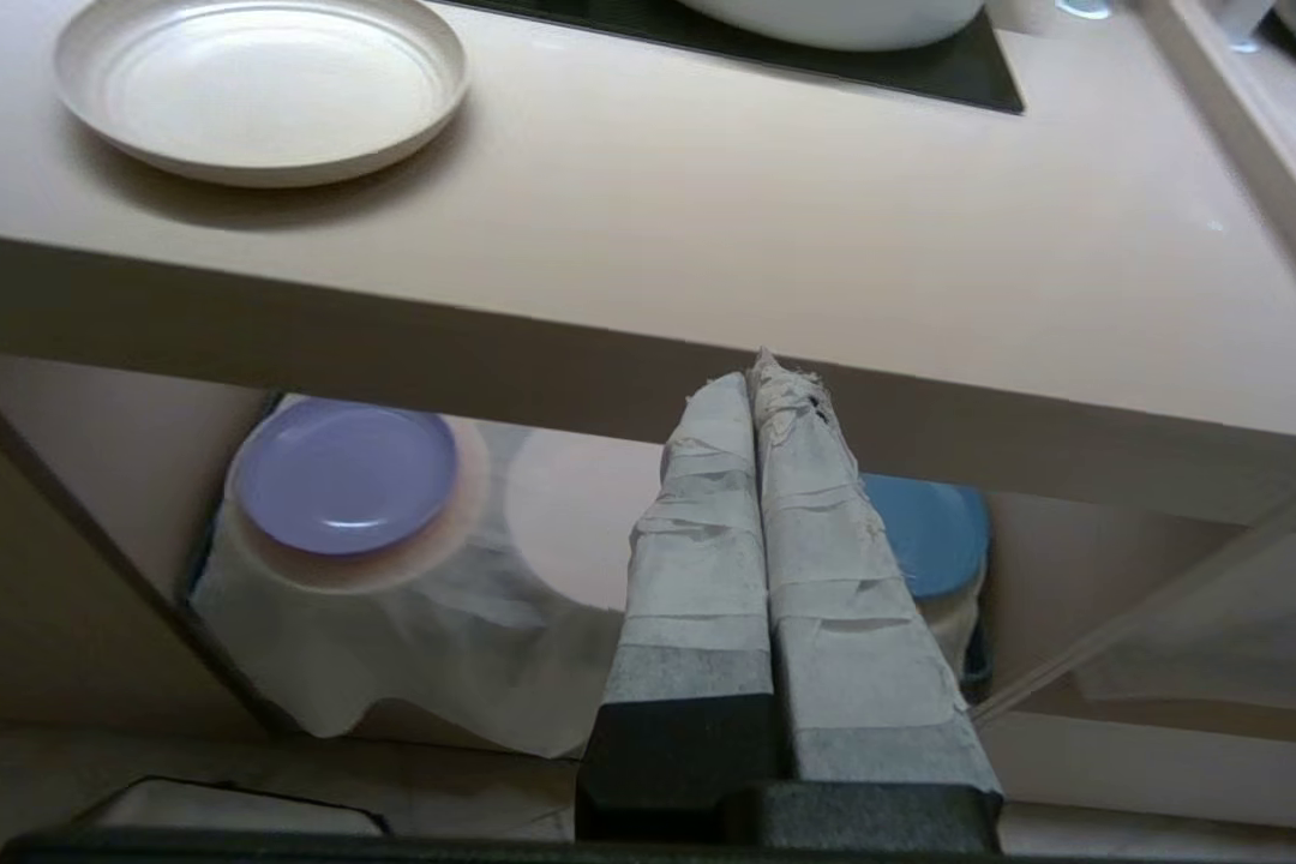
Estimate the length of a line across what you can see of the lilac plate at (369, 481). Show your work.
Actual span ≈ 19.6 cm
Edges: (238, 465), (451, 492)
Span in the image = sqrt((451 - 238)^2 + (492 - 465)^2) = 215 px
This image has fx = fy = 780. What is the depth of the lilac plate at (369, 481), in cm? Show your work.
Depth = focal length * actual span / span in the image = 780 * 19.6 / 215 = 71.1 cm
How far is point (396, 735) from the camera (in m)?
1.040
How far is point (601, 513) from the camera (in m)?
0.775
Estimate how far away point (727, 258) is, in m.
0.404
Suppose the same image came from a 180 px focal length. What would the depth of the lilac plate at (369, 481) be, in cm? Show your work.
Depth = focal length * actual span / span in the image = 180 * 19.6 / 215 = 16.4 cm
